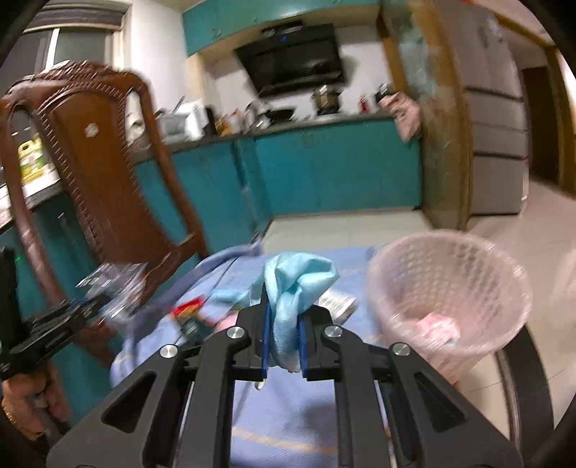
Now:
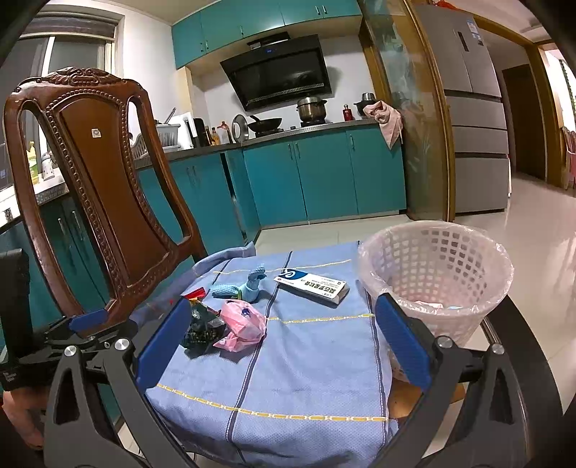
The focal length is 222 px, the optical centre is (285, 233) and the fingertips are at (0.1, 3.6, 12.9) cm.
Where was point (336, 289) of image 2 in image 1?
[344, 305]
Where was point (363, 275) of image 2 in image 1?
[373, 294]
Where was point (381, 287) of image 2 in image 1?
[391, 313]
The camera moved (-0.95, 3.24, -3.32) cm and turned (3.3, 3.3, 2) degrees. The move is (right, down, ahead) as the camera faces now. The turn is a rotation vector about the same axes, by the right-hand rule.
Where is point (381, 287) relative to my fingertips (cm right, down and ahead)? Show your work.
Match in image 1: (391, 313)
Lens distortion: too large to triangulate
Depth by eye ≈ 26.5 cm
Right of the camera ≈ 12.6 cm
Down from the camera ≈ 7.0 cm
Offset = (right, down, depth) - fingertips = (12.6, 7.0, 26.5) - (0.1, 3.6, 12.9) = (12.5, 3.4, 13.6) cm
Between the fingers? no
